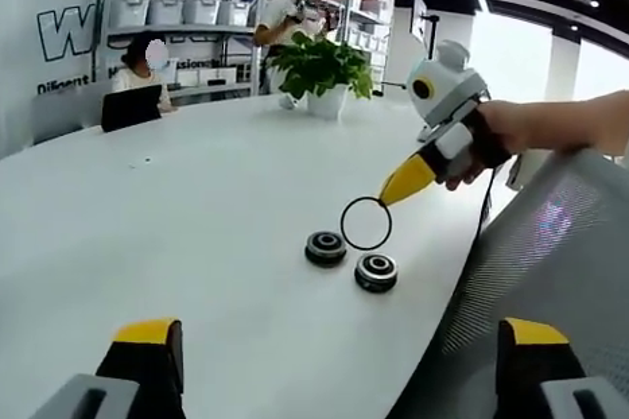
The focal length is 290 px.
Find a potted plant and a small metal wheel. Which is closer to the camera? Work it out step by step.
Potted plant: at (321, 68), depth ≈ 88.0 cm
Small metal wheel: at (323, 249), depth ≈ 28.9 cm
Comparison: 28.9 < 88.0
Closer to the camera: small metal wheel
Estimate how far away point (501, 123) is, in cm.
27.0
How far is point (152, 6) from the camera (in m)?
1.419
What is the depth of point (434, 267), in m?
0.310
